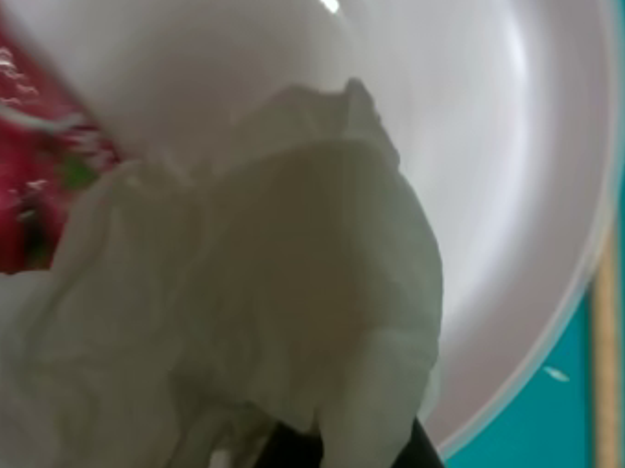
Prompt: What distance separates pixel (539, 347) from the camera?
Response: 159 millimeters

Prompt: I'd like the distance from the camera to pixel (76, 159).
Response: 132 millimeters

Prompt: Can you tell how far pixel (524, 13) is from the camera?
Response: 124 millimeters

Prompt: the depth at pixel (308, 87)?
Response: 134 millimeters

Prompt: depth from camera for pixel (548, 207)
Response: 139 millimeters

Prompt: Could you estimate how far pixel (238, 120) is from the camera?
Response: 134 millimeters

